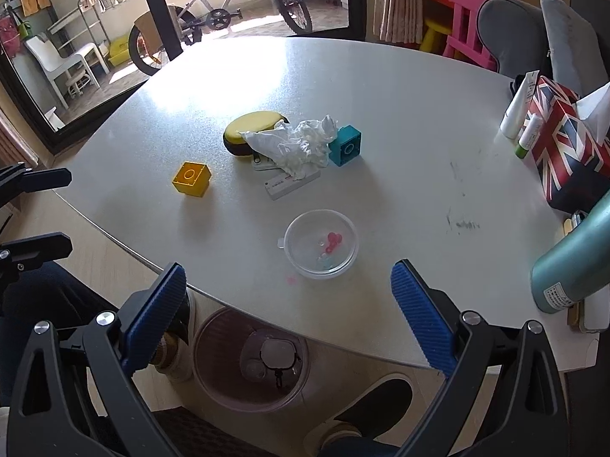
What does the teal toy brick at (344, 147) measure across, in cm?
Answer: approx. 4.3 cm
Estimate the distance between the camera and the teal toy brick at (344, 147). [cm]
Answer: approx. 26.3 cm
